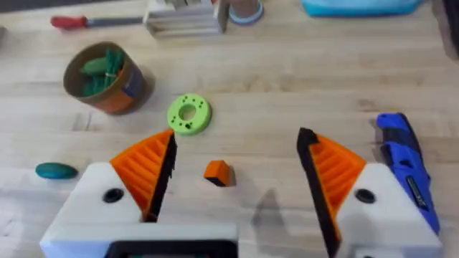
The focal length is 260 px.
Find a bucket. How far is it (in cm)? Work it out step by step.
Location: (118, 97)
Opposite edges: (93, 105), (121, 48)
Apparent size = √((121 − 93)² + (105 − 48)²) = 64 px
Actual size ≈ 12.4 cm
Distance = focal length × actual size ÷ apparent size = 260 × 12.4 ÷ 64 = 50.4 cm
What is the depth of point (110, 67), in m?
0.510
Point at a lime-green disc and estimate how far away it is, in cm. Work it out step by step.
Location: (188, 111)
Opposite edges: (167, 113), (211, 113)
Apparent size = 211 − 167 = 44 px
Actual size ≈ 9.1 cm
Distance = focal length × actual size ÷ apparent size = 260 × 9.1 ÷ 44 = 53.8 cm
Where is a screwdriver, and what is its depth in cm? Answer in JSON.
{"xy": [66, 22], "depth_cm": 72.0}
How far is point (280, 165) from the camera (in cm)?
46.4
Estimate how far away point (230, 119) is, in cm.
52.0
